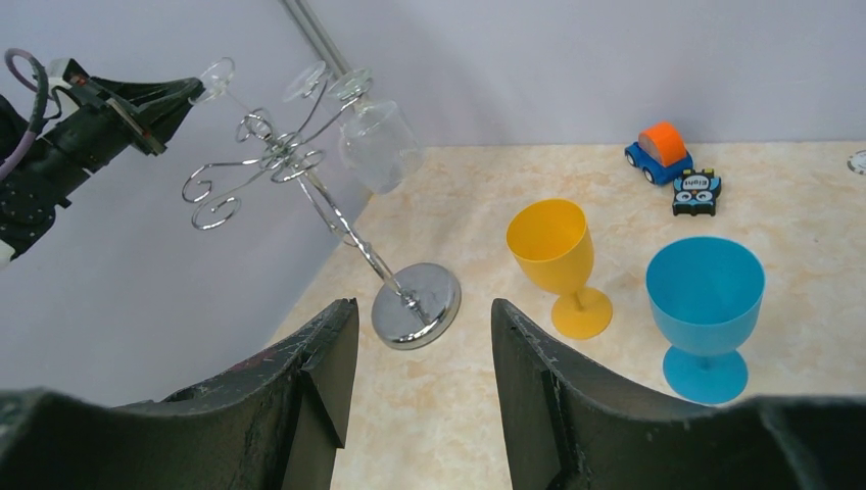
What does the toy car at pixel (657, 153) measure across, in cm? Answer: 7
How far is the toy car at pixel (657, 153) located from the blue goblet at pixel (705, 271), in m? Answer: 0.27
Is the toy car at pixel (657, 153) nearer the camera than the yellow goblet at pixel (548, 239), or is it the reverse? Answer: yellow goblet
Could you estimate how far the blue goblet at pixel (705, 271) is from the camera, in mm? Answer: 378
